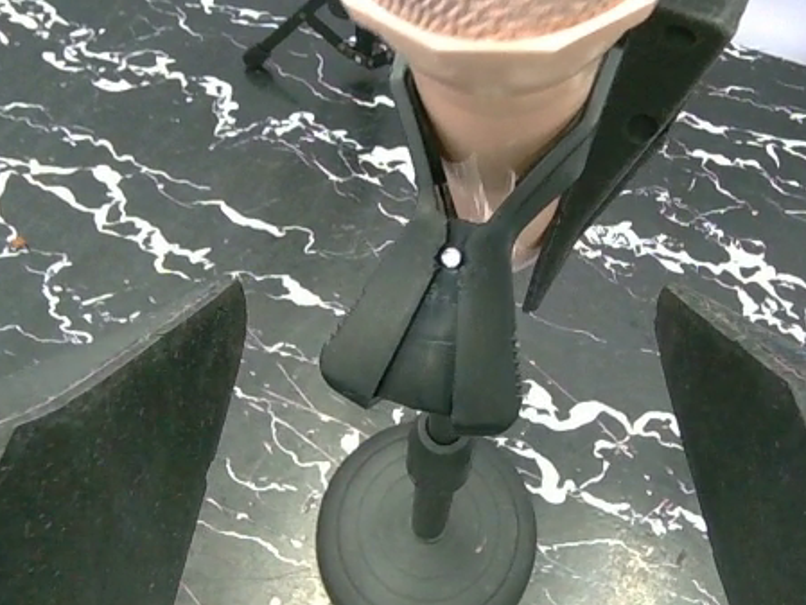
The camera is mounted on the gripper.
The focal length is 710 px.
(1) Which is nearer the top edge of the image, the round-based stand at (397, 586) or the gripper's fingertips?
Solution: The gripper's fingertips.
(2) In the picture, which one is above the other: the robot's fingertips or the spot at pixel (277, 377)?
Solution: The robot's fingertips.
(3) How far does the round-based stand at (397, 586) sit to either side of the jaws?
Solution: Left by 1.1 in.
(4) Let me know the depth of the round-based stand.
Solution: 13.3 in.
